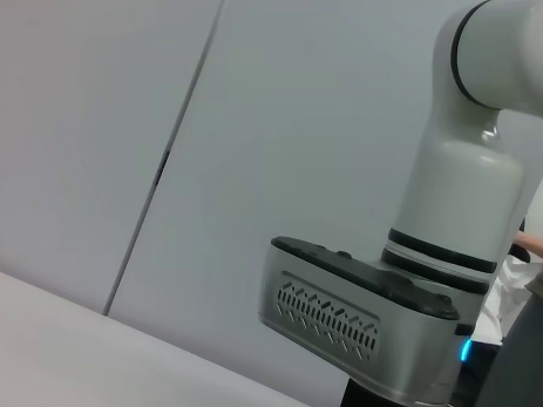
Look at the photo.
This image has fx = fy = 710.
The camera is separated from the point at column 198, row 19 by 76.8 centimetres.
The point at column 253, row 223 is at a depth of 79.0 centimetres.
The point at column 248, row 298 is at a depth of 79.9 centimetres.
